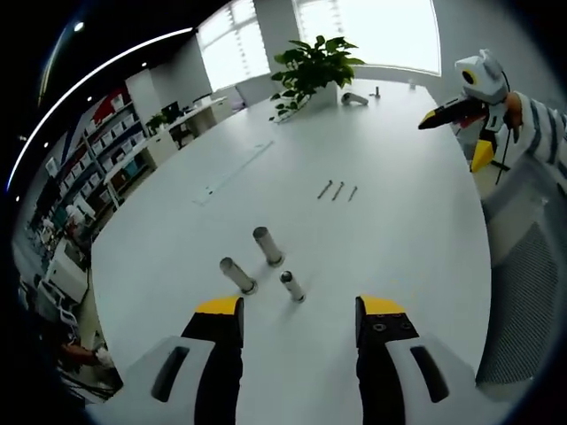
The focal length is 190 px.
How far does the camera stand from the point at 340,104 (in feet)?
2.427

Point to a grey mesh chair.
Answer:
(523, 293)

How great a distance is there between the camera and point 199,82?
3087 mm

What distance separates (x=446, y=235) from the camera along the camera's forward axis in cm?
21.9

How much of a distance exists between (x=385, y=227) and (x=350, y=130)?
0.378 meters

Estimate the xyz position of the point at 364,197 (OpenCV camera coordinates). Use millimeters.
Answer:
(119, -33, 308)

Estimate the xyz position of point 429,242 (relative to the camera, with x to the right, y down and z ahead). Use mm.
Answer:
(195, 37, 222)

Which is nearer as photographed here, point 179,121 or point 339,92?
point 339,92

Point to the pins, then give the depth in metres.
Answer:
(267, 245), 0.225 metres

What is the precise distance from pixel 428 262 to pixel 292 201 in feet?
0.810

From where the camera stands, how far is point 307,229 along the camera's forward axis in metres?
0.287

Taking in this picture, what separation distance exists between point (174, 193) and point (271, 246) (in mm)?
429

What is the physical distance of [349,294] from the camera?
206mm

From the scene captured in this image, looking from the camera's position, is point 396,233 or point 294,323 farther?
point 396,233

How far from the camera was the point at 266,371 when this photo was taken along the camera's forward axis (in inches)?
6.21

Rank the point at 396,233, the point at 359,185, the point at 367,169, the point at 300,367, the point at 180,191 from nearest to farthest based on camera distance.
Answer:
the point at 300,367, the point at 396,233, the point at 359,185, the point at 367,169, the point at 180,191

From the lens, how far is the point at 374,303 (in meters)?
0.094

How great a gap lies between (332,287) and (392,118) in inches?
25.18

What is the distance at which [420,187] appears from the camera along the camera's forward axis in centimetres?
29.7
